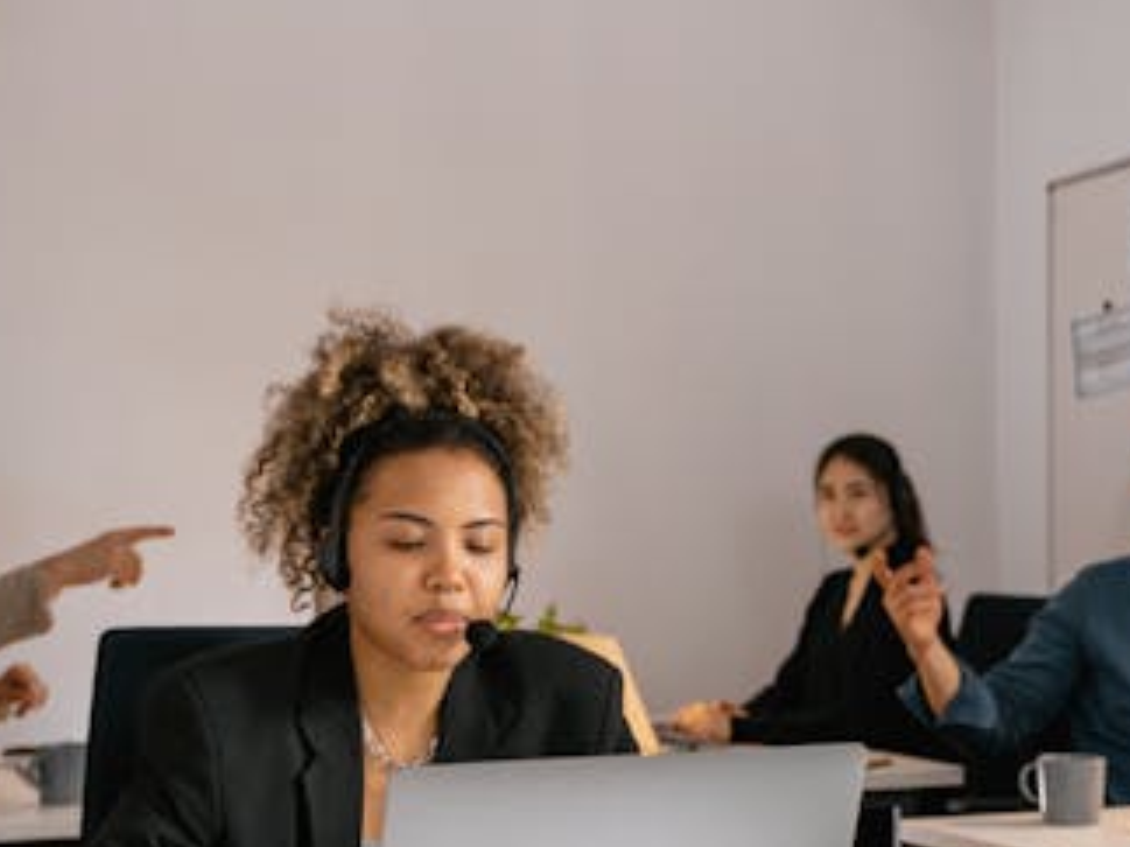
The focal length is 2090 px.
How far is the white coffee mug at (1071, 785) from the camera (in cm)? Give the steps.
Edge pixels: (1025, 789), (1107, 789)
True size ≈ 10.8 cm
Apparent size = 1107 − 1025 = 82 px
Distance = focal length × true size / apparent size = 2090 × 10.8 / 82 = 275.3 cm
